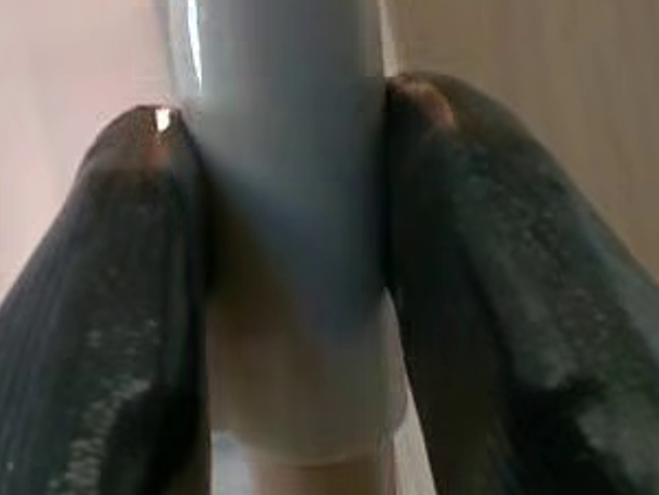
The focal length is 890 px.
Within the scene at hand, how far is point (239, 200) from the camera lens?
85 millimetres

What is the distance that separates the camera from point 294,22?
80mm

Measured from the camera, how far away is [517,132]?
80 millimetres

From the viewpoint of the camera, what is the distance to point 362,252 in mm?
89

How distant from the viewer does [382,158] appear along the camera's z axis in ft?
0.28

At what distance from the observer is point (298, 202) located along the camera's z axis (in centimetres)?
8.5

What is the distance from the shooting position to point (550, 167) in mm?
76

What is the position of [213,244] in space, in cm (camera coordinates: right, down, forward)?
(-1.1, 0.0, 8.7)

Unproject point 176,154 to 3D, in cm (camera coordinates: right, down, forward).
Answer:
(-1.4, -0.8, 7.9)

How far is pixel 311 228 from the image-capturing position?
0.09 meters

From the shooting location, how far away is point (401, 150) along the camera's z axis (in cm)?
8.4
